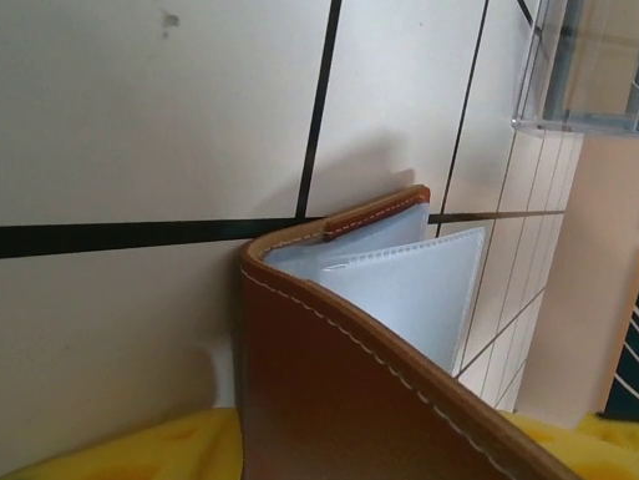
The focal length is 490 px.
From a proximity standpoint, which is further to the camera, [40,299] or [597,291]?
[597,291]

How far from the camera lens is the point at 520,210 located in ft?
1.123

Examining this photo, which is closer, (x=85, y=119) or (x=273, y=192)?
(x=85, y=119)

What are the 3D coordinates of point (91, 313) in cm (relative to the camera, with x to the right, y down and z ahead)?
(-3.3, 1.1, 7.2)

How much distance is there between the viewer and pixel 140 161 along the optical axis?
73mm

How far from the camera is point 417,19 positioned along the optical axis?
138 millimetres

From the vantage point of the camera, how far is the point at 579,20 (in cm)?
24.8

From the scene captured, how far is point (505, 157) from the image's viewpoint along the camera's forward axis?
26.7 cm

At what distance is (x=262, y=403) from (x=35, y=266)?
47 millimetres

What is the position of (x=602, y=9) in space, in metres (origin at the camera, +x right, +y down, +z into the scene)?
(0.144, -0.117, 0.243)

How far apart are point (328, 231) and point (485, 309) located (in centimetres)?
23.8

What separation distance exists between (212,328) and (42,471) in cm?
3.5

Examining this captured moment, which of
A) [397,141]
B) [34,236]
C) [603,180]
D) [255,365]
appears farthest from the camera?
[603,180]

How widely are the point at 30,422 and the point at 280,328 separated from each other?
0.123 feet

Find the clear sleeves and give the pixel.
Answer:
(419, 287)

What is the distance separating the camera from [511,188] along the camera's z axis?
300 millimetres

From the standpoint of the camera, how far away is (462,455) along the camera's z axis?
0.192 feet

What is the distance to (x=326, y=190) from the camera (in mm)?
119
